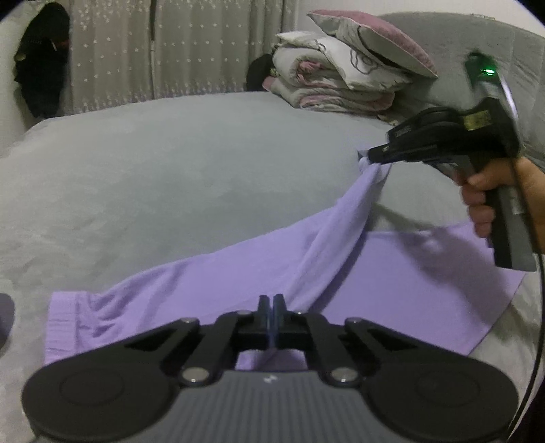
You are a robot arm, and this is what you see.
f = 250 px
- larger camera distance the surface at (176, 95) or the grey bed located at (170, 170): surface at (176, 95)
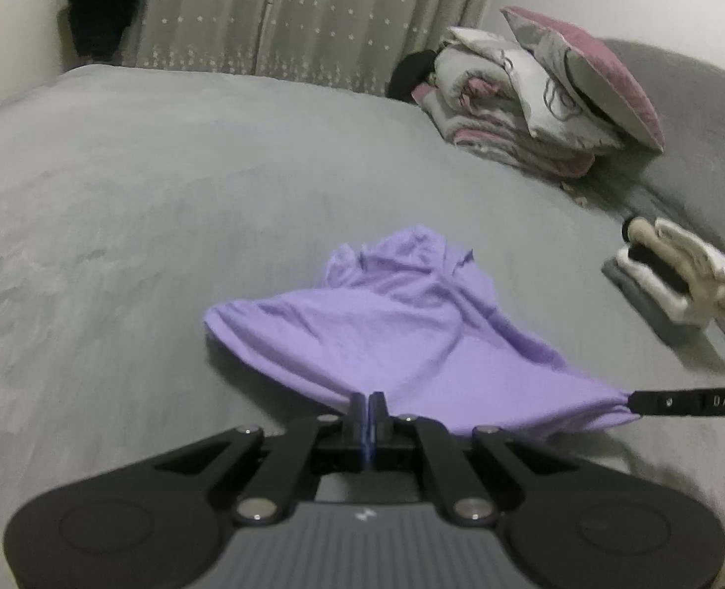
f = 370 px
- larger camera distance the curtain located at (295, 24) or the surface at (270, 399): curtain located at (295, 24)
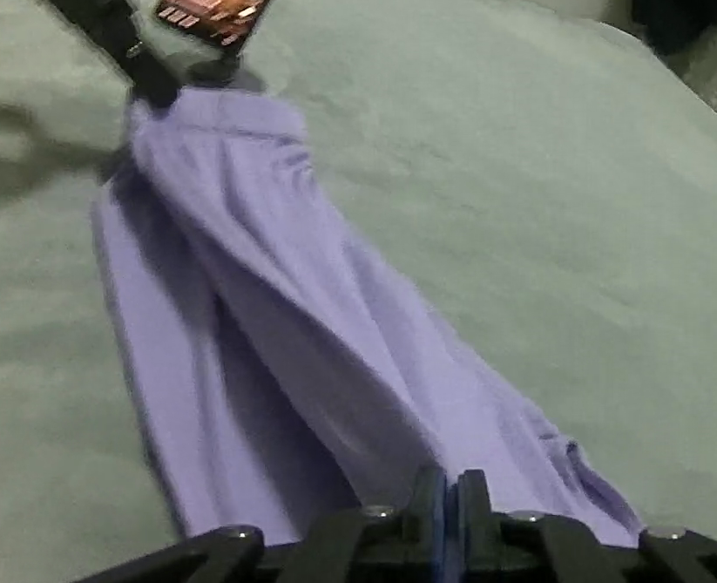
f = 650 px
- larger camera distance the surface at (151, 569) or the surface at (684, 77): surface at (684, 77)
